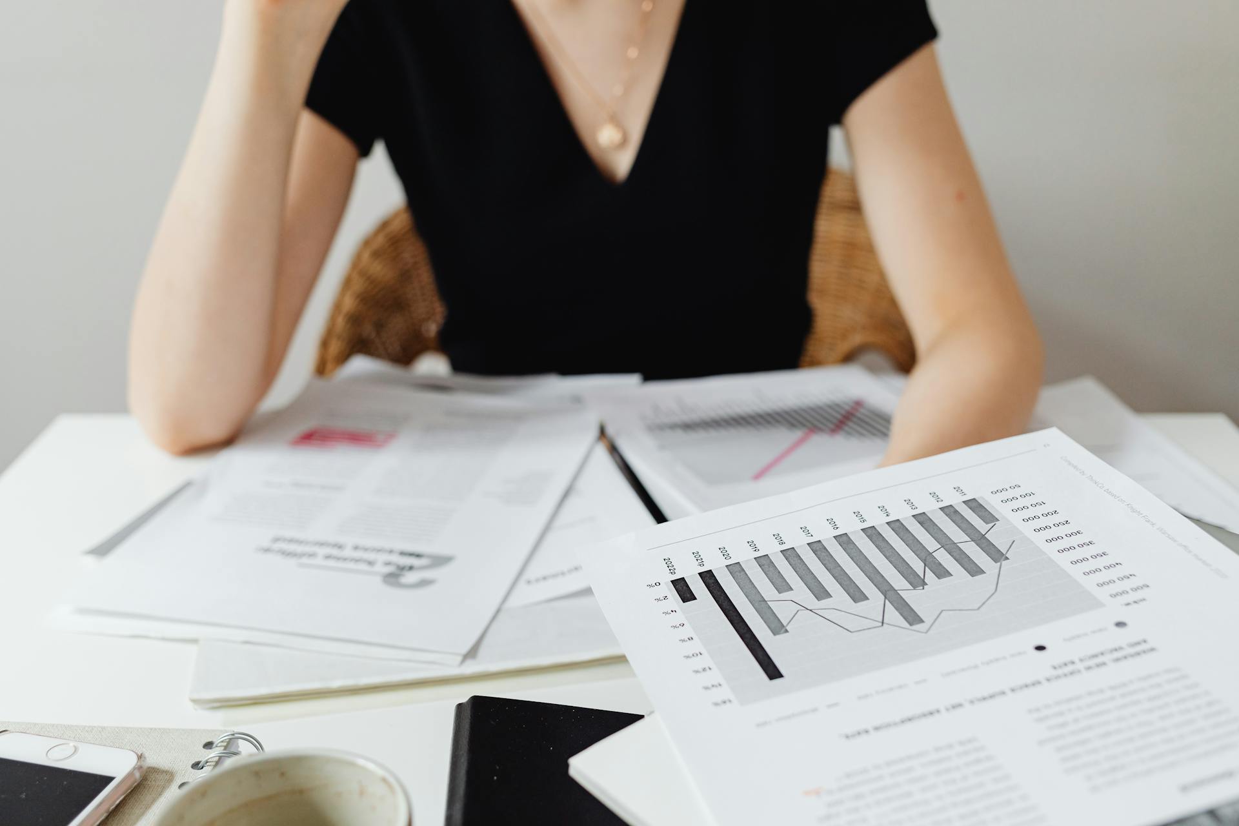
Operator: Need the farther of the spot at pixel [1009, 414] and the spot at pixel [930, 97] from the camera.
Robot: The spot at pixel [930, 97].
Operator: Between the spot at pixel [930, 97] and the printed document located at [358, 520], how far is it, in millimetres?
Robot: Around 455 millimeters.
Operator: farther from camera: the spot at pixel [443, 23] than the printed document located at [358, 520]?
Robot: Yes.
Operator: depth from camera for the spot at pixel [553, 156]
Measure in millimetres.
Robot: Around 924 millimeters.
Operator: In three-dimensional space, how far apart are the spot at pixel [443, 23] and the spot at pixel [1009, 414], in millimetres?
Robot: Around 454 millimeters.
